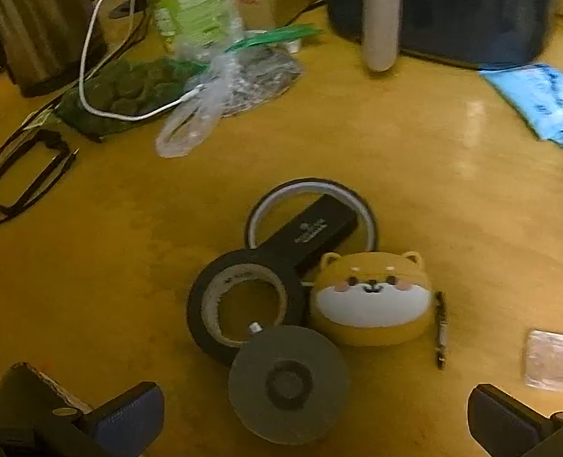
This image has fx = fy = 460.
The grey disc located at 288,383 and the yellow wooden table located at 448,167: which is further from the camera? The more distant is the yellow wooden table.
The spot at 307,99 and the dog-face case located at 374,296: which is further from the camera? The more distant is the spot at 307,99.
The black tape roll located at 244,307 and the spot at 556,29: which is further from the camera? The more distant is the spot at 556,29.
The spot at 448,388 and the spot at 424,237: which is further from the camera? The more distant is the spot at 424,237.
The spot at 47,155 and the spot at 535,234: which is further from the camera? The more distant is the spot at 47,155.
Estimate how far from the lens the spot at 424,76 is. Roughly 17.5 in.
